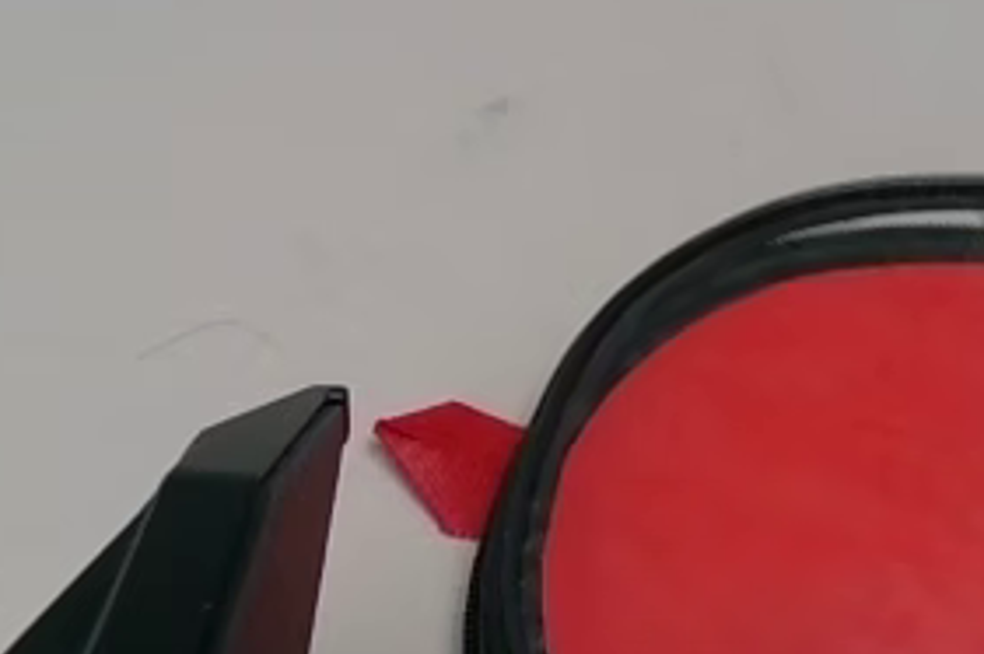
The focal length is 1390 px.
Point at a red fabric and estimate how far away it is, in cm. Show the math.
Pixel: (453, 449)
Edges: (420, 501), (459, 403)
Size in the image = sqrt((459 - 420)**2 + (501 - 403)**2) = 105 px
Actual size ~ 2.1 cm
Distance = focal length * actual size / size in the image = 1390 * 2.1 / 105 = 27.8 cm
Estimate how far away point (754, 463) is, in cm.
24.9
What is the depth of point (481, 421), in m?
0.26
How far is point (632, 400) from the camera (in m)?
0.26
